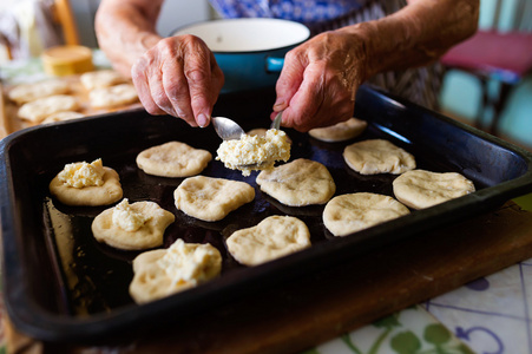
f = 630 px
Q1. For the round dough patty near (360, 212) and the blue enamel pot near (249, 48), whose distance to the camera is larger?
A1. blue enamel pot

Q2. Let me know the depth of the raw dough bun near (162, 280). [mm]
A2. 534

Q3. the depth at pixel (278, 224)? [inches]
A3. 23.9

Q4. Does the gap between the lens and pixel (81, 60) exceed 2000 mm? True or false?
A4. False.

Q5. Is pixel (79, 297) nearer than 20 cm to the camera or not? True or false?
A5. False.

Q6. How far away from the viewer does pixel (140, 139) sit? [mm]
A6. 752

